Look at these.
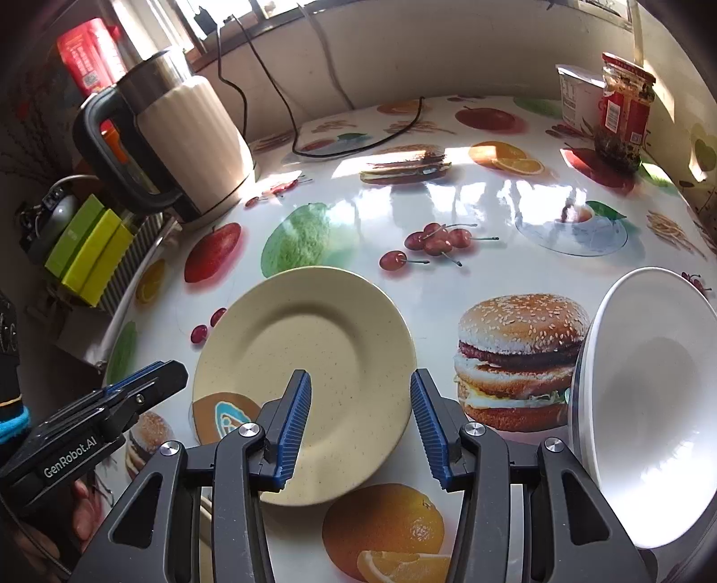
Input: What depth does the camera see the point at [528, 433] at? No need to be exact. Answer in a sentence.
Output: The range from the camera to the point at [528, 433] is 11 centimeters.
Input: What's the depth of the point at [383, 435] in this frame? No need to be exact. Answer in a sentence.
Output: Looking through the camera, the point at [383, 435] is about 12 centimeters away.
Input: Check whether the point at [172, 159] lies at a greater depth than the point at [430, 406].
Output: Yes
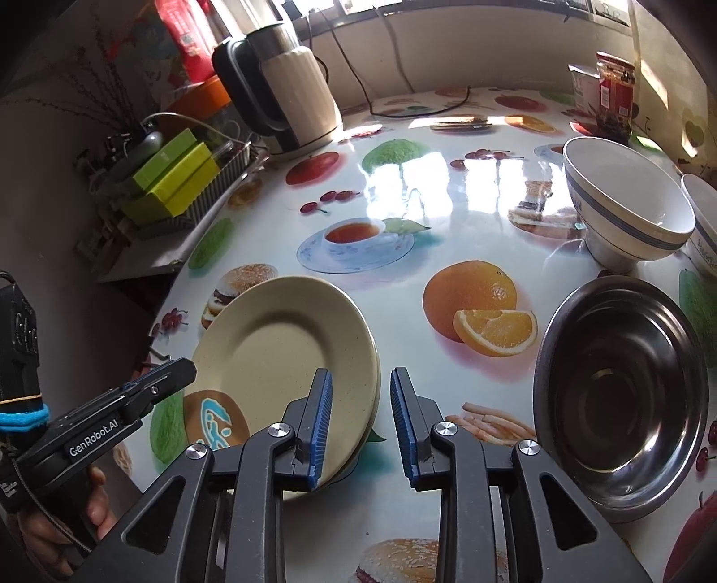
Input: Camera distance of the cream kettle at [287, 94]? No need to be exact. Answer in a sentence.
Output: The camera sees the cream kettle at [287, 94] at a depth of 31 centimeters.
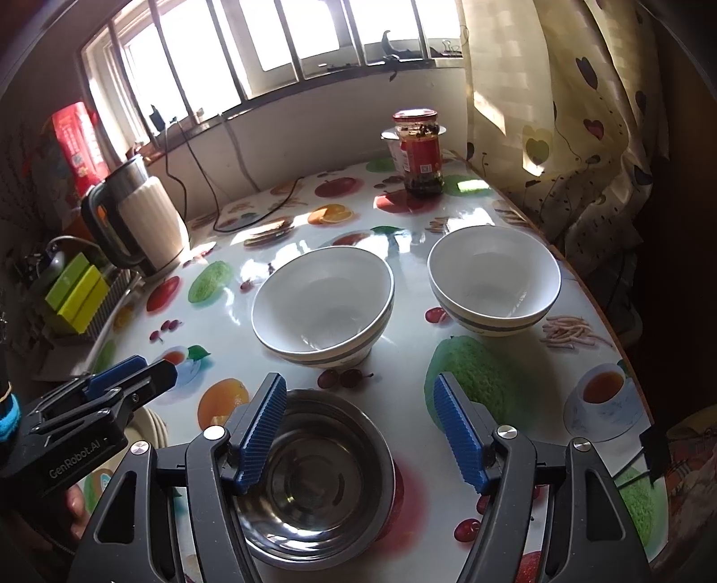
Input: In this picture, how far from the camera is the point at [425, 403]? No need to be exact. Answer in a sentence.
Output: The camera is separated from the point at [425, 403] by 20 centimeters.
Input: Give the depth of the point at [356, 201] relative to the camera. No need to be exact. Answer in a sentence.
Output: Measured from the camera, the point at [356, 201] is 44 centimeters away.
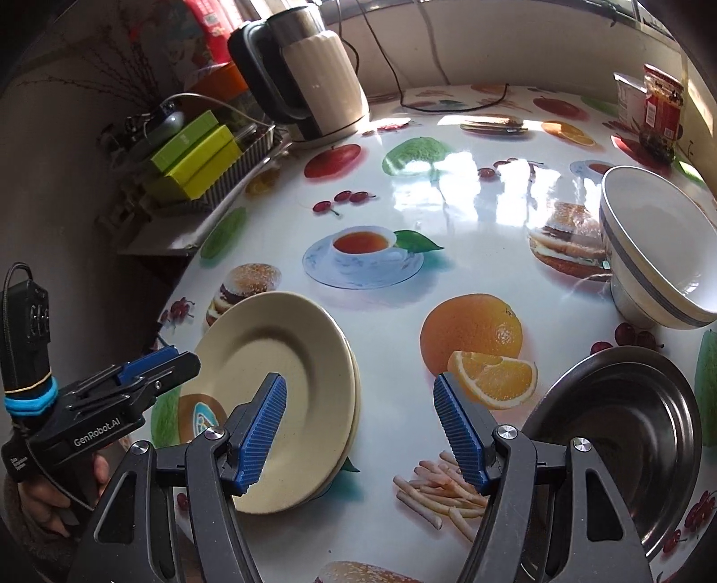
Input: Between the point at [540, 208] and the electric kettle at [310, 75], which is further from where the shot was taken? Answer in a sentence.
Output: Depth comparison of the electric kettle at [310, 75] and the point at [540, 208]: the farther is the electric kettle at [310, 75].
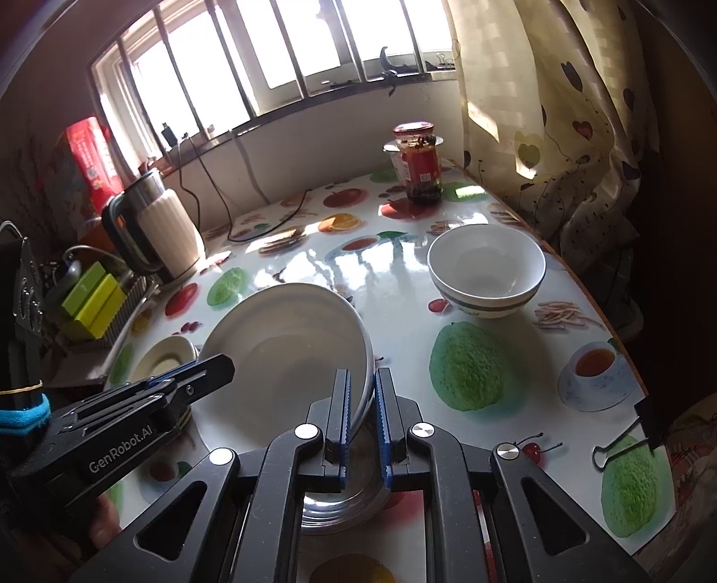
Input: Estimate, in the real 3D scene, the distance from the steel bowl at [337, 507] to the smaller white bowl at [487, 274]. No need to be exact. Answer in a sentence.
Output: The distance from the steel bowl at [337, 507] to the smaller white bowl at [487, 274] is 25 centimeters.
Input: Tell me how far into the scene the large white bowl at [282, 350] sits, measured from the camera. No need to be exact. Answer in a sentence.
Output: Measured from the camera, the large white bowl at [282, 350] is 17 centimeters away.
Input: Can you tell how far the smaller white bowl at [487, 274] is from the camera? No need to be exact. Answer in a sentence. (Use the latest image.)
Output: Relative to the camera, the smaller white bowl at [487, 274] sits at a depth of 26 centimeters.
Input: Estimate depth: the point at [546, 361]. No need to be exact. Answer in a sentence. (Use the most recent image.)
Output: The point at [546, 361] lies at roughly 20 centimeters from the camera.
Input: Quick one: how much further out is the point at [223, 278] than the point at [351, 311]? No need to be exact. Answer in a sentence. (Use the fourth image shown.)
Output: From the camera, the point at [223, 278] is more distant than the point at [351, 311] by 8 centimeters.
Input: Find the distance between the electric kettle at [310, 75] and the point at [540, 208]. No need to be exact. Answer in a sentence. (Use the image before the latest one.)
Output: Measured point to point, the electric kettle at [310, 75] and the point at [540, 208] are 34 centimeters apart.
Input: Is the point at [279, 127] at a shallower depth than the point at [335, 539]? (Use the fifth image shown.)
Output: No
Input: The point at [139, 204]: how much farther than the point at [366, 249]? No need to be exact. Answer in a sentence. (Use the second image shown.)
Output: Relative to the point at [366, 249], the point at [139, 204] is further back by 17 centimeters.
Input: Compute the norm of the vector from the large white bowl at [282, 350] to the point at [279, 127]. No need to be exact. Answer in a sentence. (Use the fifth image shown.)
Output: Measured point to point, the large white bowl at [282, 350] and the point at [279, 127] are 60 centimeters apart.
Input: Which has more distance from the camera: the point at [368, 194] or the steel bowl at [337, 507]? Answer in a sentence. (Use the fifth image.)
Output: For the steel bowl at [337, 507] versus the point at [368, 194], the deeper object is the point at [368, 194].
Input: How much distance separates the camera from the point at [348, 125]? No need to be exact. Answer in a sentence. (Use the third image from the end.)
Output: The point at [348, 125] has a depth from the camera of 52 centimeters.
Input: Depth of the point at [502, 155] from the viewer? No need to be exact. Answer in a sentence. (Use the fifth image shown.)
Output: Measured from the camera, the point at [502, 155] is 44 centimeters away.
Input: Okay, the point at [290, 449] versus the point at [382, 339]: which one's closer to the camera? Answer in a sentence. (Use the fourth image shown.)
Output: Looking at the point at [290, 449] and the point at [382, 339], what sits nearer the lens is the point at [290, 449].
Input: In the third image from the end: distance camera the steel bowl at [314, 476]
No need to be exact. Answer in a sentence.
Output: As far as I can tell, the steel bowl at [314, 476] is 18 centimeters from the camera.
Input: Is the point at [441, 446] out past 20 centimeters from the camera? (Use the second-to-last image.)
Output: No
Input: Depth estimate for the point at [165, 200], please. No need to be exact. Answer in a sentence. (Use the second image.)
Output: The point at [165, 200] appears at a camera distance of 37 centimeters.
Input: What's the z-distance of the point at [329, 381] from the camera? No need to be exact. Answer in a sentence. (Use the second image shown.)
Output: The picture puts the point at [329, 381] at a depth of 11 centimeters.
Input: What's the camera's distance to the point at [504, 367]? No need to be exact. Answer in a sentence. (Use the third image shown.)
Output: From the lens, the point at [504, 367] is about 20 centimeters away.
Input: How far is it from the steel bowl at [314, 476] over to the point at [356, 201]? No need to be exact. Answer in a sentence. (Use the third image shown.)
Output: Measured point to point, the steel bowl at [314, 476] and the point at [356, 201] are 40 centimeters apart.
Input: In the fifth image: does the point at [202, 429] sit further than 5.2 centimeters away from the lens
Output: Yes
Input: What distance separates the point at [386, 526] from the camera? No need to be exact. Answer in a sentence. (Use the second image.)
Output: From the lens, the point at [386, 526] is about 11 centimeters away.
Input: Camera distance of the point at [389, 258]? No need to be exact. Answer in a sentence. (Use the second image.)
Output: The distance between the lens and the point at [389, 258] is 21 centimeters.
